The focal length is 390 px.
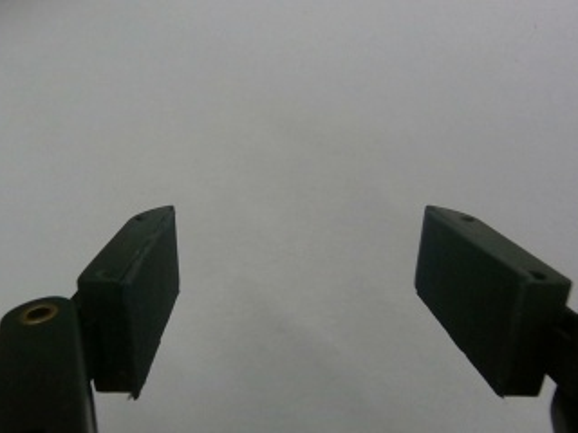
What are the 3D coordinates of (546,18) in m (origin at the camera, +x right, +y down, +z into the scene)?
(0.172, -0.133, 0.274)

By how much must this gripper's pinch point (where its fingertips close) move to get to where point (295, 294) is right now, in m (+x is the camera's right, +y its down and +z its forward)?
(0.002, 0.029, 0.064)

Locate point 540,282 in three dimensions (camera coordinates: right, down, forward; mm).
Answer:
(42, 11, 69)

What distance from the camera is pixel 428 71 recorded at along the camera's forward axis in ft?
0.815

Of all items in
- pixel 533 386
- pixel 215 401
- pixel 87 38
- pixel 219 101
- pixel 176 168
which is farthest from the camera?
pixel 87 38

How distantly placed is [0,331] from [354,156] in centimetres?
18.4

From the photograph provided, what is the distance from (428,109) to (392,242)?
3.61 inches

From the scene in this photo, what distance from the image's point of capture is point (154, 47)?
0.256m

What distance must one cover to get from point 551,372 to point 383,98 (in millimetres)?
191

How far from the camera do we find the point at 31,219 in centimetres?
19.2

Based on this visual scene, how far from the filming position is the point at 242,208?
198 mm

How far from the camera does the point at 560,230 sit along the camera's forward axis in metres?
0.195

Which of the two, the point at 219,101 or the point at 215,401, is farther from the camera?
the point at 219,101

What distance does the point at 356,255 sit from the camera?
187 mm

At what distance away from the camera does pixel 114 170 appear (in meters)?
0.208

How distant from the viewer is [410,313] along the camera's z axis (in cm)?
17.4

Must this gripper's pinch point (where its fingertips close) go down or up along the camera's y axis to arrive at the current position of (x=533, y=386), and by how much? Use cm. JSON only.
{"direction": "down", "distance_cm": 2.5}

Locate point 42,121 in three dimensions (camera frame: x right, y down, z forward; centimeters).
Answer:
(-14.7, -5.7, 22.4)

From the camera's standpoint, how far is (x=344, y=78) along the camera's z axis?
24.4 centimetres

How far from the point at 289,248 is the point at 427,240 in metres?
0.096

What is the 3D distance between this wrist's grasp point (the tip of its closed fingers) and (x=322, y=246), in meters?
0.078

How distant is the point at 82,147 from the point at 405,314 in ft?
0.628

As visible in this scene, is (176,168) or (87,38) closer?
(176,168)

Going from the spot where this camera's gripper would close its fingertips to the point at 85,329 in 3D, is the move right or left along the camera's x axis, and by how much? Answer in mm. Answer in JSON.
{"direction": "left", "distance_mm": 36}

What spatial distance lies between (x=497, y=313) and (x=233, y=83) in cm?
20.7

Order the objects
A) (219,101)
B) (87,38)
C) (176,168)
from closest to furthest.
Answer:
(176,168)
(219,101)
(87,38)

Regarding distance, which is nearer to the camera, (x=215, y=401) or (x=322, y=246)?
(x=215, y=401)
